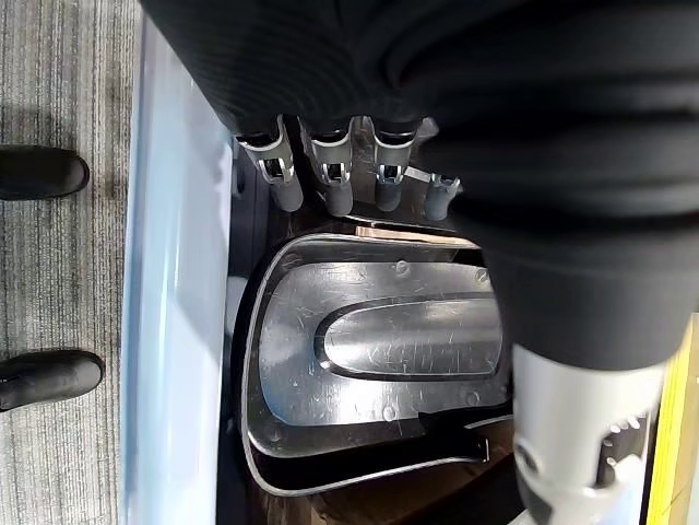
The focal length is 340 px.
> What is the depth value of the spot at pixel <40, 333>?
54.6 cm
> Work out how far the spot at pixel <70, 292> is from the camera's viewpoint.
56.1 cm
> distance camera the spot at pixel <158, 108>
12.1 cm
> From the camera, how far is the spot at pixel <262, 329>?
23.1 cm
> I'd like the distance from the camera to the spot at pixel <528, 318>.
6.1 cm
